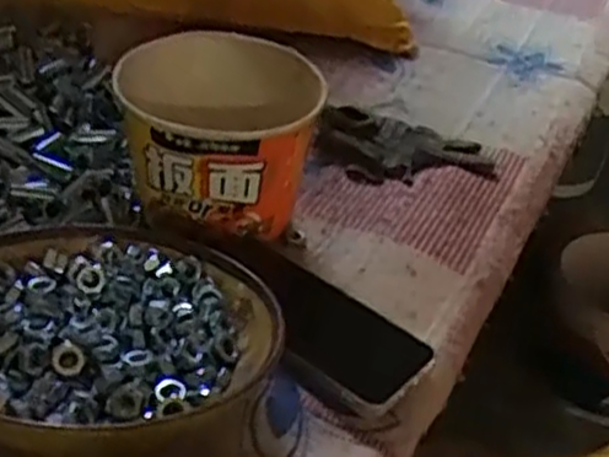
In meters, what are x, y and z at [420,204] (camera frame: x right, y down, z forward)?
(0.092, -0.019, 0.677)

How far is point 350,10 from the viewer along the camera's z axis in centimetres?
90.2

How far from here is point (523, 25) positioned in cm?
102.1

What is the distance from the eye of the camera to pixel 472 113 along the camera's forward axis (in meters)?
0.838

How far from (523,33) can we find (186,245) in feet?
2.075

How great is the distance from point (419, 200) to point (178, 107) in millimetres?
203

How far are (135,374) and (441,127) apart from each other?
0.452m

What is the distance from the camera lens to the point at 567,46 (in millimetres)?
1002

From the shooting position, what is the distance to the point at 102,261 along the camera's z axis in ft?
1.632

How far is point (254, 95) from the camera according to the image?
64.9cm

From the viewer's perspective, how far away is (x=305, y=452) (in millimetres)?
465

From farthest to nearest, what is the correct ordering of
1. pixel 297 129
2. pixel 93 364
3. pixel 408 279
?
pixel 408 279, pixel 297 129, pixel 93 364

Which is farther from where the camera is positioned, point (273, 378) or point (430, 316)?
point (430, 316)

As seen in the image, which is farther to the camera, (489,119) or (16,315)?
(489,119)

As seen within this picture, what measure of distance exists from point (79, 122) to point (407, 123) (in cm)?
29.7

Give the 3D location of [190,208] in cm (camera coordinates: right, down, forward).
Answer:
(-7.6, -1.4, 57.5)

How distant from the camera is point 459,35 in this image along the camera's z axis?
0.962m

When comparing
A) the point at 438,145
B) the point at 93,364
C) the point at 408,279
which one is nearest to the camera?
the point at 93,364

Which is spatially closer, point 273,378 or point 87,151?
point 273,378

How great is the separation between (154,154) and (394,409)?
224 millimetres

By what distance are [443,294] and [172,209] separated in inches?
7.85

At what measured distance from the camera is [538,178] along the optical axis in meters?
0.771

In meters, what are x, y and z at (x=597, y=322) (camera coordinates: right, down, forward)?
(0.372, 0.119, 1.078)
